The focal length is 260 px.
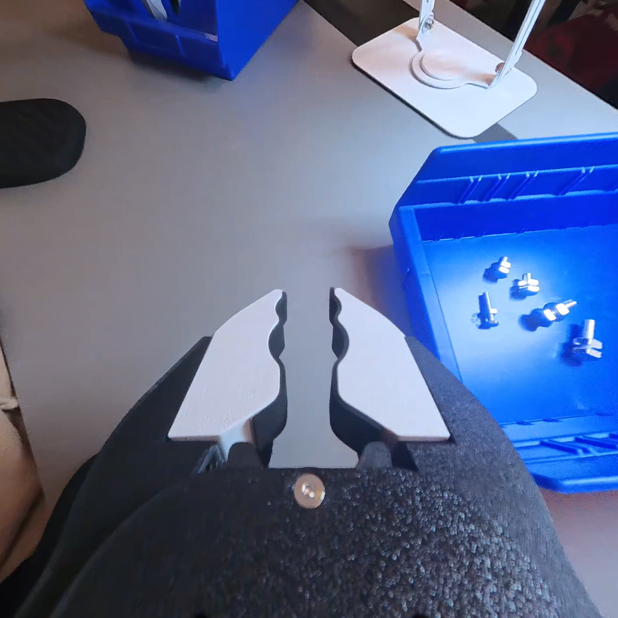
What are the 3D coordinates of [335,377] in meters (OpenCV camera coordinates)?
(0.008, 0.021, 0.079)

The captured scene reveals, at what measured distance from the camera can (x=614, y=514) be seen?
0.199 meters

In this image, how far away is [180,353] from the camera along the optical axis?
9.57 inches

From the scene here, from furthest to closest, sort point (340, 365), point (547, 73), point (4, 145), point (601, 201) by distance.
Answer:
point (547, 73)
point (4, 145)
point (601, 201)
point (340, 365)

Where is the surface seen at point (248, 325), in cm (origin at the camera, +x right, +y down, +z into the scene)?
(-2.3, 0.6, 10.0)

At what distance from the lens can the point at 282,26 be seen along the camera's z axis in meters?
0.409

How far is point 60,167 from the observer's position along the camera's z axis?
30.7 centimetres

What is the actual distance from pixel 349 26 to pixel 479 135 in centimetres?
28.3

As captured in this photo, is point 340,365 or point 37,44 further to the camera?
point 37,44

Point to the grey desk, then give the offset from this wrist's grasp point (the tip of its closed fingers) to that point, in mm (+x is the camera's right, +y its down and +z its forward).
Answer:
[200, 217], offset (-122, -95, 149)

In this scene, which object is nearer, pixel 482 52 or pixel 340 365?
pixel 340 365

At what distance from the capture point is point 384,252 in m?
0.277

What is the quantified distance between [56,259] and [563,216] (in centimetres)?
52.8

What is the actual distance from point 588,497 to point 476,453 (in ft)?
0.847

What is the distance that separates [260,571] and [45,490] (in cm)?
28.3

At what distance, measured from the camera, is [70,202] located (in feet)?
0.987

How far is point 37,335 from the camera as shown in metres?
0.250

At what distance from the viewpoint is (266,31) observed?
1.275ft
